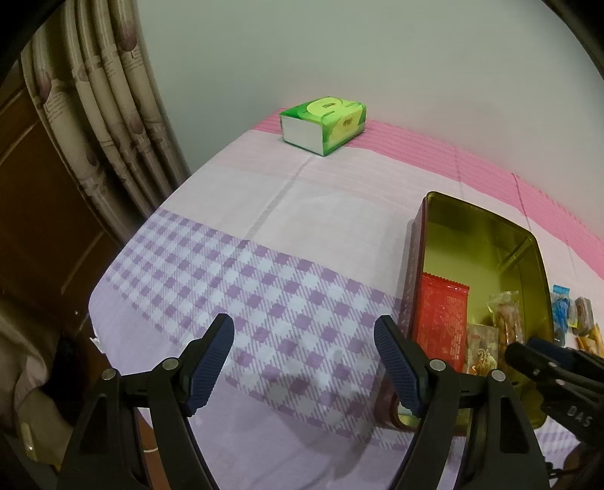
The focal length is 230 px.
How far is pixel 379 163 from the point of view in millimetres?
333

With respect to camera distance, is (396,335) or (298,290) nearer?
(396,335)

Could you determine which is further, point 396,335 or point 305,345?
point 305,345

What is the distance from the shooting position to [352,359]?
17.6cm

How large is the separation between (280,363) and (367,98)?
49.9cm

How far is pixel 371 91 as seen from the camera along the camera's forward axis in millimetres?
378

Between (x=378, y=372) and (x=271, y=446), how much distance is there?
10.7cm

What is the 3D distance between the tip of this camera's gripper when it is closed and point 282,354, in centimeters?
7.0

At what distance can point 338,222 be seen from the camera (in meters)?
0.261

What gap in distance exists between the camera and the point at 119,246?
0.739 meters

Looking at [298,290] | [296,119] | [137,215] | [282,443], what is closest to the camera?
[282,443]

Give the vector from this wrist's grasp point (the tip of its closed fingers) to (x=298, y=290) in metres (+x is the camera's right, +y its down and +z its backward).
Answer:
(-0.004, -0.002, -0.083)

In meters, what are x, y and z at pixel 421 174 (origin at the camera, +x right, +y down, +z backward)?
(0.187, -0.126, -0.316)

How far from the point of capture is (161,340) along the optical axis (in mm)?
189

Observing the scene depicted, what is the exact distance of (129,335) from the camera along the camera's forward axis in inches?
7.45

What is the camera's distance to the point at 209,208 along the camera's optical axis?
289 mm

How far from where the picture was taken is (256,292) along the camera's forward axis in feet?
0.705

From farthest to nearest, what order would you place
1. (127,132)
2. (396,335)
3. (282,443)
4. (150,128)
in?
(150,128) > (127,132) > (282,443) > (396,335)

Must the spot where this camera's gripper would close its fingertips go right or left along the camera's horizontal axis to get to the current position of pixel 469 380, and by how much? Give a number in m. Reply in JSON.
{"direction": "right", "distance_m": 0.061}

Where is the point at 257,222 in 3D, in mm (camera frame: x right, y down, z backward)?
(-53, -38, -268)

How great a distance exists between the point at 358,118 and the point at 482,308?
0.356 metres

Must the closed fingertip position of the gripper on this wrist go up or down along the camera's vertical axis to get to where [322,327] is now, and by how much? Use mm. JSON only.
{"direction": "down", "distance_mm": 28}

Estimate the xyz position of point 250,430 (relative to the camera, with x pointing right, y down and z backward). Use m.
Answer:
(-0.041, 0.140, -0.143)

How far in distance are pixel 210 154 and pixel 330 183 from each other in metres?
0.644

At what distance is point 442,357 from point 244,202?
10.88 inches

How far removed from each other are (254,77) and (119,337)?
0.605 m
